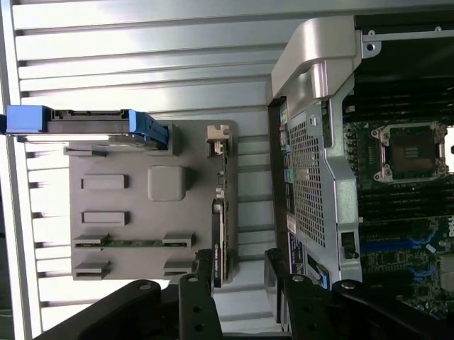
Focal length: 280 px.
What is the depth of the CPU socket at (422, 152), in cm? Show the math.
Real span ≈ 8.3 cm
Edge pixels: (380, 154), (446, 151)
Span in pixels = √((446 − 380)² + (154 − 151)²) = 66 px
Distance = focal length × real span / span in pixels = 280 × 8.3 / 66 = 35.2 cm
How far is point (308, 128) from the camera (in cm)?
21.6
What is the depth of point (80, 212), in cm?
35.8
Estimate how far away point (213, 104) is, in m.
0.367
